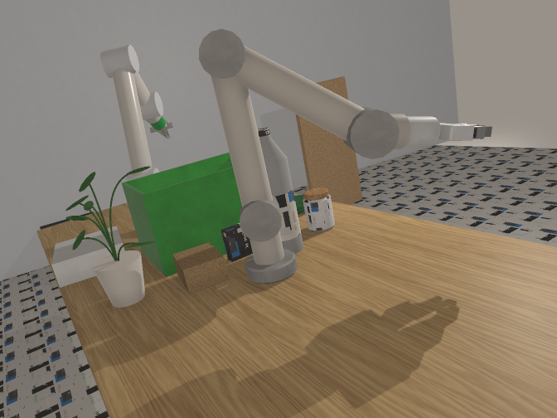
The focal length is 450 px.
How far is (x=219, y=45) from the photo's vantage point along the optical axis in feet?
2.734

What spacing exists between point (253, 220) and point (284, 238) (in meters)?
0.172

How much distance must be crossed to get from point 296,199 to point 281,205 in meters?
0.414

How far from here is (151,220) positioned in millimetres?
1068

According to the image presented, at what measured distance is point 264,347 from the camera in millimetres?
747

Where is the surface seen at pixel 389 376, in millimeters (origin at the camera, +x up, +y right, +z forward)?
(-233, 154, 628)

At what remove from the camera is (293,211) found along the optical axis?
3.550 ft

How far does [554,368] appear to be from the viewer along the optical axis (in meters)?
0.592

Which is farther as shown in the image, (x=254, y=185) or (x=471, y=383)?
(x=254, y=185)

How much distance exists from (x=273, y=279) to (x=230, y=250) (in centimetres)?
19.4

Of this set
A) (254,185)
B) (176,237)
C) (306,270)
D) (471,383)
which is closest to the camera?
(471,383)

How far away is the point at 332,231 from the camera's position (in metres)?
1.197

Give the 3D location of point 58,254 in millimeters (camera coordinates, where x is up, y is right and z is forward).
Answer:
(-129, -627, 1233)

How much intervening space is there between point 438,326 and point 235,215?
613 mm

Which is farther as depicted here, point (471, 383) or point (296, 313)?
point (296, 313)

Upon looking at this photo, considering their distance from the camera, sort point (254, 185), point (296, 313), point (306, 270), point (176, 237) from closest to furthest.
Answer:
point (296, 313) → point (254, 185) → point (306, 270) → point (176, 237)

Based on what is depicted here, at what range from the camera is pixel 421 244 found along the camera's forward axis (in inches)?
40.24

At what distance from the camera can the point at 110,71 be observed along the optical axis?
4.720 feet

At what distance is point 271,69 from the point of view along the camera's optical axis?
0.847m

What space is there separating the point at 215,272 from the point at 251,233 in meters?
0.143

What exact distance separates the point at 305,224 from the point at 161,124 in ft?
2.534

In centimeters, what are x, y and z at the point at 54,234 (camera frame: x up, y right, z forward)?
(-10.2, -90.4, 174.4)
